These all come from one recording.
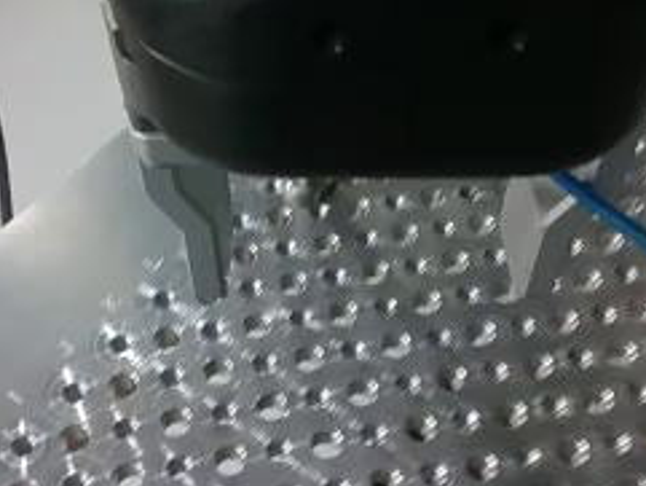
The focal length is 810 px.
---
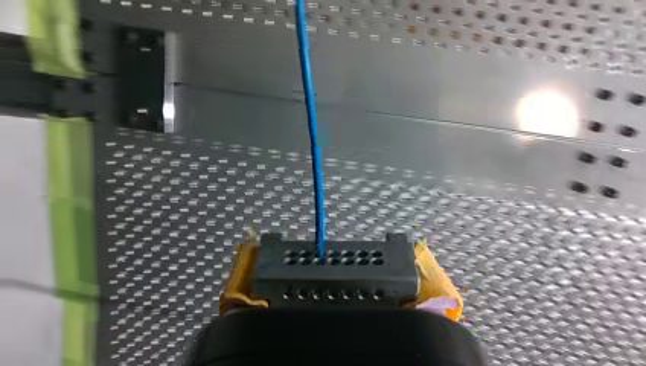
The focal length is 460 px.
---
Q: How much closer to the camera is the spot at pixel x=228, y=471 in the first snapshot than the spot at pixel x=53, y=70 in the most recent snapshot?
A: 233 millimetres.
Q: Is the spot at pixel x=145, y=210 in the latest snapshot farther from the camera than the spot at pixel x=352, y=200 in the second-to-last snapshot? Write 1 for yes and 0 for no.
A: 1
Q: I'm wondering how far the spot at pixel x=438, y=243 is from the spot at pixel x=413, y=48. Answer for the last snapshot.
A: 199 millimetres.
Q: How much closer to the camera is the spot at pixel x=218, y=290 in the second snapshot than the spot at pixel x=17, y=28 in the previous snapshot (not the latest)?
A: 864 millimetres.
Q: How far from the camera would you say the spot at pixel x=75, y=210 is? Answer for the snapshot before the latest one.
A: 282 millimetres.
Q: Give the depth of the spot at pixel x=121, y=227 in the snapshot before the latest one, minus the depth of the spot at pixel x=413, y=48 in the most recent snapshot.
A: -152 millimetres.
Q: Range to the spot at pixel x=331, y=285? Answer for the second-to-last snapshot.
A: 271 millimetres.
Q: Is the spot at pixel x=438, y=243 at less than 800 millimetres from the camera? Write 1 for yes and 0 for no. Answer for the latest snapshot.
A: 1
